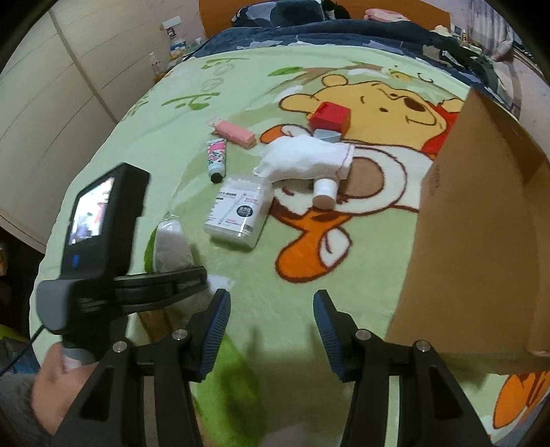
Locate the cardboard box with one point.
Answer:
[481,224]

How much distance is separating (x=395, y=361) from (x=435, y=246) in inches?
5.41

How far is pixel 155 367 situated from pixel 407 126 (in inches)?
17.44

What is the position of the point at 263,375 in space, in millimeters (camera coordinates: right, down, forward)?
(-7, 135, 176)

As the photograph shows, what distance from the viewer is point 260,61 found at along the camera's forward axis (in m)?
0.50

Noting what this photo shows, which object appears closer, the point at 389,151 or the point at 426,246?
the point at 426,246

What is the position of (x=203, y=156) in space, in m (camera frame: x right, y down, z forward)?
(-0.112, -0.135, 0.321)

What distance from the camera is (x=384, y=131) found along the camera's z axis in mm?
287

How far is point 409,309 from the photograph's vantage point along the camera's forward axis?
0.500 feet

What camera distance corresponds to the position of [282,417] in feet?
0.49

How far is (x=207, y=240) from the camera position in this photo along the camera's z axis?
0.839ft

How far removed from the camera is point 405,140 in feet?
0.89

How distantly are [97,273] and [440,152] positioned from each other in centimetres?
33.0

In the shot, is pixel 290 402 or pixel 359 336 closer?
pixel 359 336

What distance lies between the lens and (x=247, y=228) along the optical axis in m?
0.22

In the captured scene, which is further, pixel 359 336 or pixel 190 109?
pixel 190 109

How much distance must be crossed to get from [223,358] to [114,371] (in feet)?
0.53

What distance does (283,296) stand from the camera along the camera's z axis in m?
0.21
